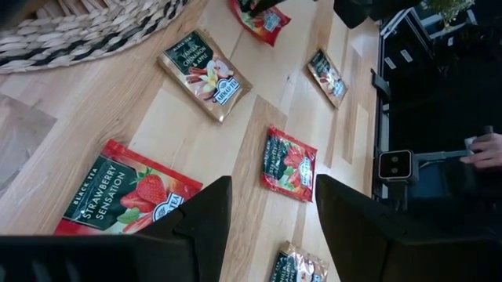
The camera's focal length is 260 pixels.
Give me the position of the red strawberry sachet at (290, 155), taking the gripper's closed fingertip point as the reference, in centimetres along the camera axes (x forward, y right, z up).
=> 16.8, 3.1, 0.6
